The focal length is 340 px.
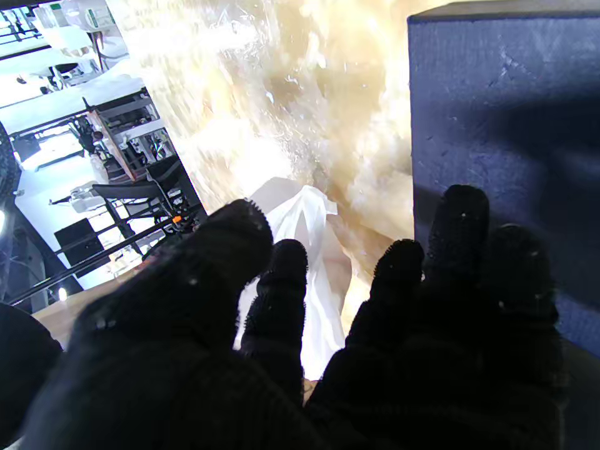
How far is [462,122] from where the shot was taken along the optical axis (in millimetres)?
140

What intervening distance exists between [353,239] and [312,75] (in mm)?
144

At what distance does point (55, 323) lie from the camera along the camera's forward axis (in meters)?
0.949

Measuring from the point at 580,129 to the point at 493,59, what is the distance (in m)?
0.038

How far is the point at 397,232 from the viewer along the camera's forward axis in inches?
10.07

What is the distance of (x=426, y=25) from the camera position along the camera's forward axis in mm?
133

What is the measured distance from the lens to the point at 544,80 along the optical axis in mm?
106

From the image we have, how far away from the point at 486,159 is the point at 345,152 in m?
0.137

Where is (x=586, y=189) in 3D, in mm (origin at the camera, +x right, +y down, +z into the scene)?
(99, -12, 110)

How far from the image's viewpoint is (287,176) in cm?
37.3

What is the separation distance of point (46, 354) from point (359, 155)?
26.8 cm

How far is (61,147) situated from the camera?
12.598 feet

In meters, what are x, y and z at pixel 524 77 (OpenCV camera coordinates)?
(0.076, -0.050, 0.110)

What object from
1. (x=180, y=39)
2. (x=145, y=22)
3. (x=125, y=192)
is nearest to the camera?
(x=180, y=39)

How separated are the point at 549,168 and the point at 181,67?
0.494 m

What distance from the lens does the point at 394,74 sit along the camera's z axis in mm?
191

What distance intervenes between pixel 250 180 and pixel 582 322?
400mm

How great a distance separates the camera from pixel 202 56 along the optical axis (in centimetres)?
40.9

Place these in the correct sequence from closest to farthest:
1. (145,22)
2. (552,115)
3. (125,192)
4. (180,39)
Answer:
(552,115), (180,39), (145,22), (125,192)

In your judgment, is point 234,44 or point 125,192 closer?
point 234,44

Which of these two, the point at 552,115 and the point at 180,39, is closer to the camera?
the point at 552,115

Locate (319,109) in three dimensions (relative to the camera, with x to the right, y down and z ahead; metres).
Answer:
(0.016, -0.090, 0.268)

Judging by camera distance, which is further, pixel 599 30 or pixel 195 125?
pixel 195 125
